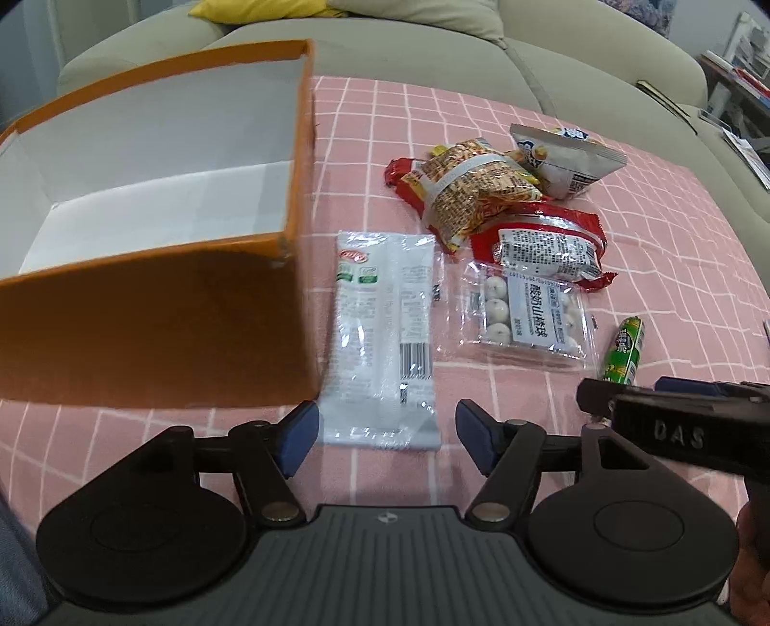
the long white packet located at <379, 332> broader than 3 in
No.
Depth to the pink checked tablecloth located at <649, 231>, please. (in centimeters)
30.4 cm.
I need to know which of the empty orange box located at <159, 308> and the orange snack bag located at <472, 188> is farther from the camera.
The orange snack bag.
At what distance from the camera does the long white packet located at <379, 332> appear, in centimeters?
19.3 cm.
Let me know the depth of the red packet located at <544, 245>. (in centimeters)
23.2 cm.
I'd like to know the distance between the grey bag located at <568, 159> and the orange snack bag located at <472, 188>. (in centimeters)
11.4 cm.
